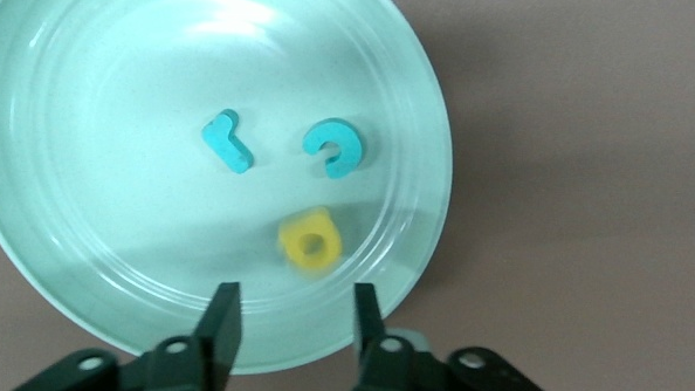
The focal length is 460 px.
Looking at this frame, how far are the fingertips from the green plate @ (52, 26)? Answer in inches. ~5.7 inches
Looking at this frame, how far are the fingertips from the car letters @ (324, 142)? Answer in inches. ~2.5 inches
